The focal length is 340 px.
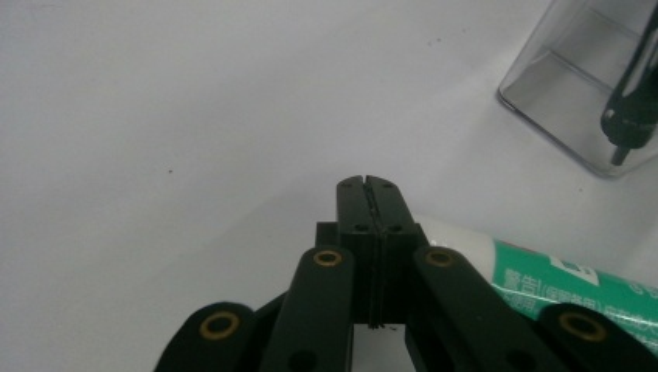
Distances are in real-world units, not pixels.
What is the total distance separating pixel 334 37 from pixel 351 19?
0.052 ft

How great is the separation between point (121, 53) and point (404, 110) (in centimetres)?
13.7

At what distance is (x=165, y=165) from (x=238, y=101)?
1.62 inches

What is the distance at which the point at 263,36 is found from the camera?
0.543 ft

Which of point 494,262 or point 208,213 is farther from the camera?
point 208,213

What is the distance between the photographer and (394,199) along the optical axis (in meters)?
0.091

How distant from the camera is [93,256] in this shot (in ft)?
0.391

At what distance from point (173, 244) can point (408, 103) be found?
11.2 centimetres

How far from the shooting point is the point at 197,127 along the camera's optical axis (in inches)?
5.61

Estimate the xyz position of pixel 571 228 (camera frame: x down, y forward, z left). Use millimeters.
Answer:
(16, 124, -91)

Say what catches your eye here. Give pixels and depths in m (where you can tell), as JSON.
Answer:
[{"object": "black pen", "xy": [633, 101], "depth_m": 0.112}, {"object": "tube", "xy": [543, 273], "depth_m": 0.088}, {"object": "clear box", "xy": [579, 93]}]

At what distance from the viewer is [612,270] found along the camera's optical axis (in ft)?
0.383

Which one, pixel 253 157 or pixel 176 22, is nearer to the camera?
pixel 253 157

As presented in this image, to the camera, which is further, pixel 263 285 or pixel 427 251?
pixel 263 285

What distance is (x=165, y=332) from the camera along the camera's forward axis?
10.9cm

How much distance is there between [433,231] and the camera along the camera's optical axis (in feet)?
0.320

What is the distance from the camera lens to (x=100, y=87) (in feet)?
0.498

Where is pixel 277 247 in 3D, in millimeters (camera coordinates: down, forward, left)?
(22, 121, 18)
